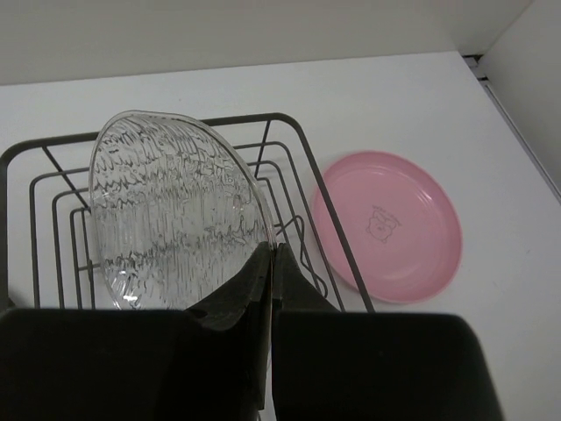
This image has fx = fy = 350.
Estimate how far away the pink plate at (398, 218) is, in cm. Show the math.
True span ≈ 19.7 cm
Edges: (372, 152), (430, 298)
Apparent span = √((430 − 372)² + (298 − 152)²) = 157 px
Distance from the camera = focal length × true span / apparent span = 350 × 19.7 / 157 = 43.9 cm
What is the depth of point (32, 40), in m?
0.370
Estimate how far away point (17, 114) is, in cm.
38.8
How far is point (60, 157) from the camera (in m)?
0.380
